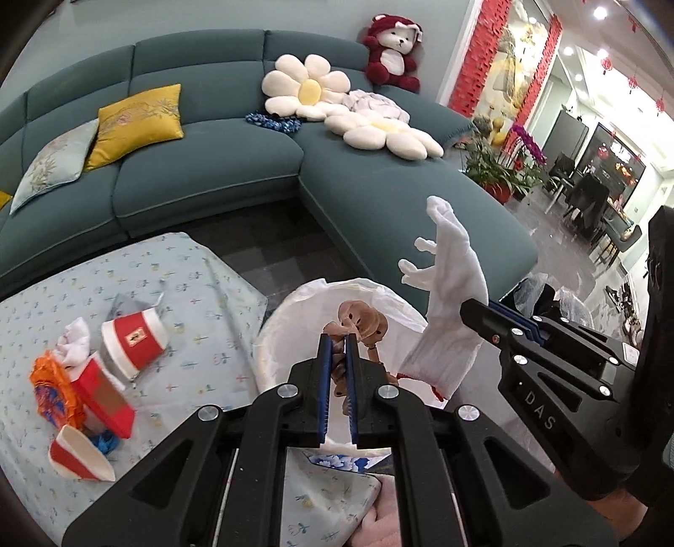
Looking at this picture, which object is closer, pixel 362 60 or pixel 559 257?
pixel 362 60

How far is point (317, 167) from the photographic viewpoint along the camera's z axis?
2.720 ft

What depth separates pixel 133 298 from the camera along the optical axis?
0.312 metres

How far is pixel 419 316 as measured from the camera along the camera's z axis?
0.381 meters

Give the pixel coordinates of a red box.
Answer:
(108, 396)

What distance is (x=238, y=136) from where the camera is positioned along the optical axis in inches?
32.23

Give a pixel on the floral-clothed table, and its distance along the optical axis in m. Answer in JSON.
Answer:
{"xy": [190, 295], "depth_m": 0.346}

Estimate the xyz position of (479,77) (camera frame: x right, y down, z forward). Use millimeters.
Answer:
(1000, -1388, 1230)

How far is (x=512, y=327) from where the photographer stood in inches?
4.64

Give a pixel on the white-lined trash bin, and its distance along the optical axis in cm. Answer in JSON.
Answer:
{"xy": [287, 337], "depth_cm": 36.8}

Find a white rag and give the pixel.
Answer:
(74, 341)

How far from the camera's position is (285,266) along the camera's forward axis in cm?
100.6

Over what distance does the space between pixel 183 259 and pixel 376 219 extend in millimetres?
468

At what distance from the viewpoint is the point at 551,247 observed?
205.4 cm

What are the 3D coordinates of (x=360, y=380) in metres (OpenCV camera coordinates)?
(0.008, 0.038, 0.087)

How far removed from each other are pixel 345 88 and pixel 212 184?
995mm

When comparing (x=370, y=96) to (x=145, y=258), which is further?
(x=370, y=96)

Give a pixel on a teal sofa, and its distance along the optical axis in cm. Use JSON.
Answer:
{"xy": [211, 177], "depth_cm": 72.4}

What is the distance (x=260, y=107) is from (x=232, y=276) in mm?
1029

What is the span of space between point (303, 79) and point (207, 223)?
885mm

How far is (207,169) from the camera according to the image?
712 mm

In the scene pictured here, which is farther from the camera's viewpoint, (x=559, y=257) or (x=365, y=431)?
(x=559, y=257)

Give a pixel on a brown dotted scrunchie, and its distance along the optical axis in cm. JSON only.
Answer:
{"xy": [362, 324], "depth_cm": 14.9}
